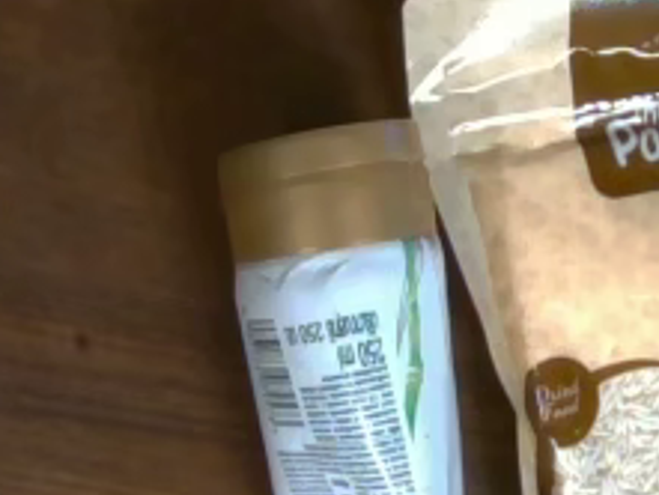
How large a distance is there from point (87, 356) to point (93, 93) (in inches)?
2.57

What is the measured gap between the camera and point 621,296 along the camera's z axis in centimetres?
25.4

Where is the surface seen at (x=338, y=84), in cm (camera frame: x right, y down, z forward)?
(0.3, -4.3, 26.6)

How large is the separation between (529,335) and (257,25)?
108mm

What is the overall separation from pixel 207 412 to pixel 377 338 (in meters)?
0.067

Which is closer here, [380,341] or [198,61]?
[380,341]

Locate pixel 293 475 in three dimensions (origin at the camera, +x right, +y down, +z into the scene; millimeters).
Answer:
(-7, 53, 232)

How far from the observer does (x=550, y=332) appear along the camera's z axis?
0.828ft

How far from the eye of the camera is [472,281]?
0.253m

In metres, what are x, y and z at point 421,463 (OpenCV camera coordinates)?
(0.020, 0.048, 0.214)

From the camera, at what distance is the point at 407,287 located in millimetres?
218

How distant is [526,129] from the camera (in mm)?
258

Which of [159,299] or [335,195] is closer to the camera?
[335,195]

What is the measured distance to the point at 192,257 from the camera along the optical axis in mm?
263

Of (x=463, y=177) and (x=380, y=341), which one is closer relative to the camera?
(x=380, y=341)

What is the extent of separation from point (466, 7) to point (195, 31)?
70mm

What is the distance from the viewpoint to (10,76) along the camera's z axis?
262mm

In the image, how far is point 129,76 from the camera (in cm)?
26.4

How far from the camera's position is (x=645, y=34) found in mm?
252

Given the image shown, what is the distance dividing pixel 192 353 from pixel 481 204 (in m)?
0.083
